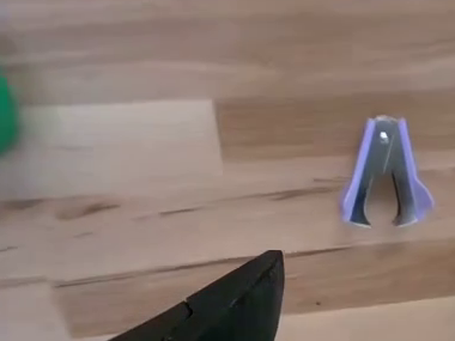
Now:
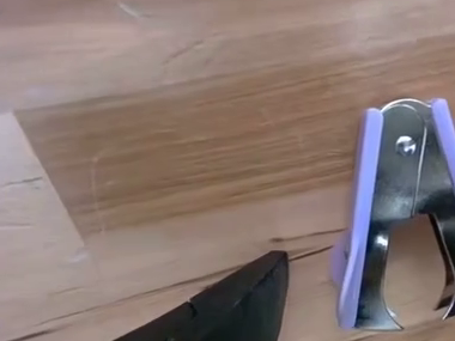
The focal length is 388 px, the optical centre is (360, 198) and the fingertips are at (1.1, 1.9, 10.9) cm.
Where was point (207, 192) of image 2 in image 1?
[286, 148]
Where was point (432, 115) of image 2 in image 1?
[398, 126]
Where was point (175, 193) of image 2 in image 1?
[270, 147]
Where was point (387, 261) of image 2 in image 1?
[370, 197]
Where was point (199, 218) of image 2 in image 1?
[280, 161]
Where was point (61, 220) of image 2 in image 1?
[216, 153]
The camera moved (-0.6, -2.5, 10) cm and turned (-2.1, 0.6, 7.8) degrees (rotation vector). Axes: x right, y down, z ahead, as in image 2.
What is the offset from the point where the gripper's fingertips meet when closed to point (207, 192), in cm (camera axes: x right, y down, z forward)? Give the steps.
Same point in image 1: (286, 148)
Lens distortion: small
Without the rotation = (286, 148) rotated by (2.1, -0.6, -7.8) degrees = (274, 144)
Parallax in x = 274 − 207 = 67 px
Pixels from centre = 274 − 360 = -86 px
Depth = (focal length × move right − pixels from centre × move ahead) / parallax = (388 × (-0.6) − (-86) × 10) / 67 = (-232.8 − (-860)) / 67 = 627.2 / 67 = 9.4 cm
Right of the camera = (x − centre x) × depth / focal length = (207 − 360) × 9.4 / 388 = -3.7 cm
Down from the camera = (y − centre y) × depth / focal length = (192 − 198) × 9.4 / 388 = -0.1 cm
From the fingertips = (right, down, depth) − fingertips = (-3.7, -0.1, 9.4) − (1.1, 1.9, 10.9) = (-4.8, -2.0, -1.5) cm
If I closed now, would that point be between the fingertips? no
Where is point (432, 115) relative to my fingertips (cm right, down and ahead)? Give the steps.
Same point in image 1: (398, 126)
Lens distortion: small
Without the rotation = (398, 126) rotated by (2.1, -0.6, -7.8) degrees = (383, 107)
Parallax in x = 383 − 432 = -49 px
Pixels from centre = 383 − 360 = 23 px
Depth = (focal length × move right − pixels from centre × move ahead) / parallax = (388 × (-0.6) − 23 × 10) / (-49) = (-232.8 − 230) / (-49) = -462.8 / (-49) = 9.4 cm
Right of the camera = (x − centre x) × depth / focal length = (432 − 360) × 9.4 / 388 = 1.7 cm
Down from the camera = (y − centre y) × depth / focal length = (115 − 198) × 9.4 / 388 = -2.0 cm
From the fingertips = (right, down, depth) − fingertips = (1.7, -2.0, 9.4) − (1.1, 1.9, 10.9) = (0.6, -3.9, -1.5) cm
If I closed now, would that point be between the fingertips? no
